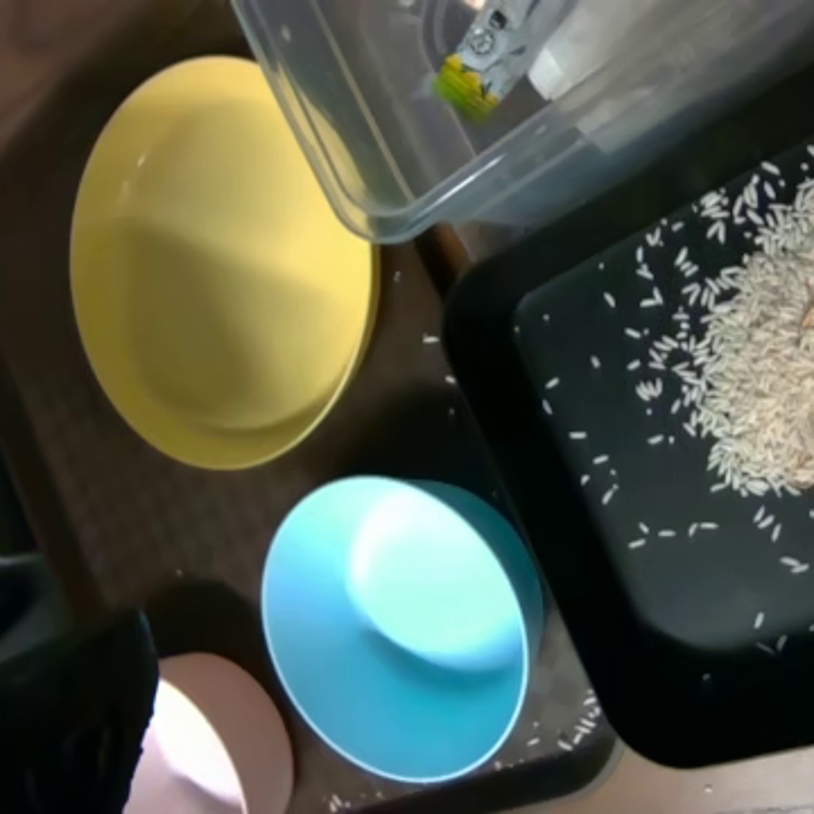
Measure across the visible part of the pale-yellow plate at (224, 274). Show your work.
True span ≈ 17.8 cm
Opposite edges: (111, 119), (308, 431)
Apparent span = √((308 - 111)² + (431 - 119)²) = 369 px
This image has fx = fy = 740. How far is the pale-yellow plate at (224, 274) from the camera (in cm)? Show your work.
Distance from the camera = focal length · true span / apparent span = 740 · 17.8 / 369 = 35.7 cm
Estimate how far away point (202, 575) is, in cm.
38.2
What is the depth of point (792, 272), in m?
0.25
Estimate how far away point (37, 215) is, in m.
0.40
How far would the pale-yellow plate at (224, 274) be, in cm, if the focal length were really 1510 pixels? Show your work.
Distance from the camera = focal length · true span / apparent span = 1510 · 17.8 / 369 = 72.8 cm
